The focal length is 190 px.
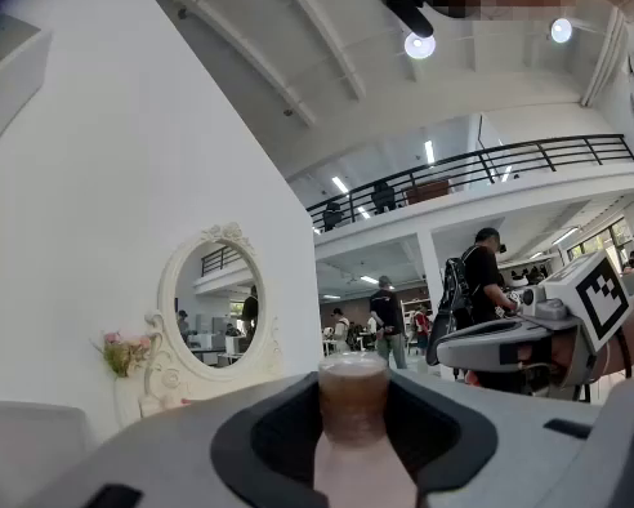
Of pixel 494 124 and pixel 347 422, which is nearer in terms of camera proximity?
pixel 347 422

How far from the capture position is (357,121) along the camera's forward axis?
13.471 ft

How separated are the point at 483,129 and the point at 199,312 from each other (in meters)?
5.737

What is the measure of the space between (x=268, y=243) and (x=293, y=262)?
0.836ft

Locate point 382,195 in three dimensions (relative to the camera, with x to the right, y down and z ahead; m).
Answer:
(1.288, -1.214, 3.759)

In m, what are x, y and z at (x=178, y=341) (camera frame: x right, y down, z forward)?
(-0.526, 0.306, 0.620)

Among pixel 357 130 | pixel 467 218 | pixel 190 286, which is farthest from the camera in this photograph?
pixel 357 130

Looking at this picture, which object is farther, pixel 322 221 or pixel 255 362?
pixel 322 221

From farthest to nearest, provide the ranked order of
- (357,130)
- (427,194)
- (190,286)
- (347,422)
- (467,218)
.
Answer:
(357,130), (427,194), (467,218), (190,286), (347,422)

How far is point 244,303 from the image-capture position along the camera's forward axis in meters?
0.994

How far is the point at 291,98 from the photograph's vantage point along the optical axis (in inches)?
152.97

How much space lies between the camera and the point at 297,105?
398.4cm

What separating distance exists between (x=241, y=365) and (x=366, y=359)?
36.35 inches

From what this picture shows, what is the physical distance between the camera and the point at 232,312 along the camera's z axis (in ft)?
3.027

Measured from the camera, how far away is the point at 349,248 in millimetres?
3577

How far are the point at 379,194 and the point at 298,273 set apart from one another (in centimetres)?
309.3

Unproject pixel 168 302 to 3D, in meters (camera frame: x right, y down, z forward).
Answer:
(-0.557, 0.163, 0.635)

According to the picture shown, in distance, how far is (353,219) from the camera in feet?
12.514

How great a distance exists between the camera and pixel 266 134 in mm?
4668

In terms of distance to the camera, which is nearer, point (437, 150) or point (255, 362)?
point (255, 362)

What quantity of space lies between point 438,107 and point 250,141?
14.349 ft

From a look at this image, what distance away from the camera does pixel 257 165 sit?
1298mm

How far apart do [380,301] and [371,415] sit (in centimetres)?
281.9
